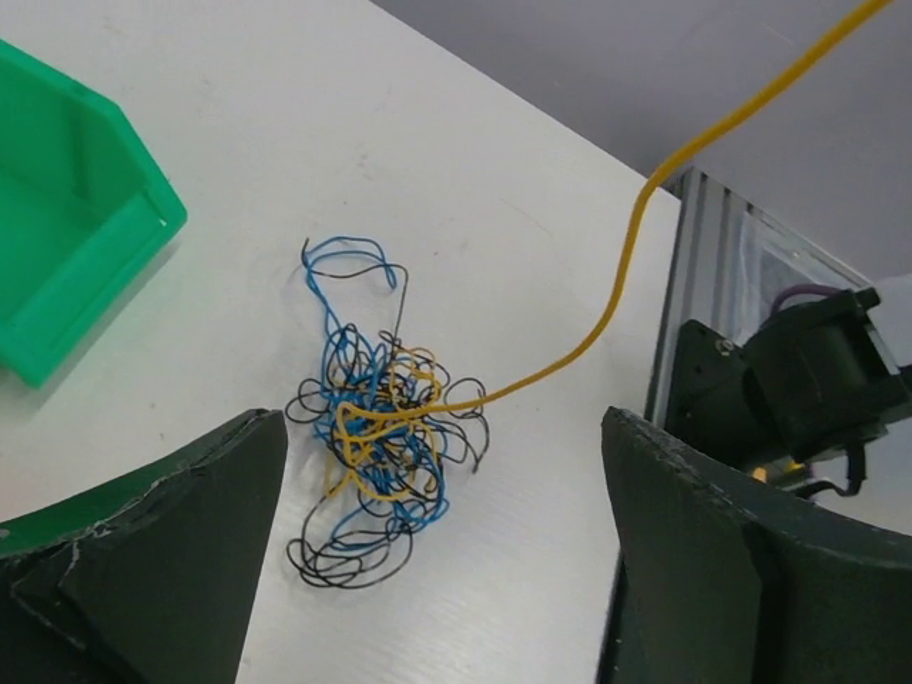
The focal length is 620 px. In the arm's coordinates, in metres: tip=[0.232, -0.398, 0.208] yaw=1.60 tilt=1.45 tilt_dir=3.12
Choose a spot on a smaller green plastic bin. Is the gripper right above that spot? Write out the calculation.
Smaller green plastic bin: pixel (9, 207)
Going straight down, the gripper lands at: (287, 582)
Offset right in the image ≈ -0.174 m
Offset up in the image ≈ 0.173 m
Image right, in the arm's axes = (cos(yaw), sin(yaw)) = (cos(1.60), sin(1.60)) = (-0.029, 1.000)
Image up, in the arm's axes = (-sin(yaw), cos(yaw)) = (-1.000, -0.029)
Move = offset right * image right + offset up * image up = -0.174 * (-0.029, 1.000) + 0.173 * (-1.000, -0.029) = (-0.168, -0.179) m
Goal = tip + move = (0.232, -0.398) + (-0.168, -0.179) = (0.064, -0.577) m
Length of the move = sqrt((-0.168)^2 + (-0.179)^2) = 0.245 m
Lined up (within 0.02 m)? 0.245 >= 0.02, so no
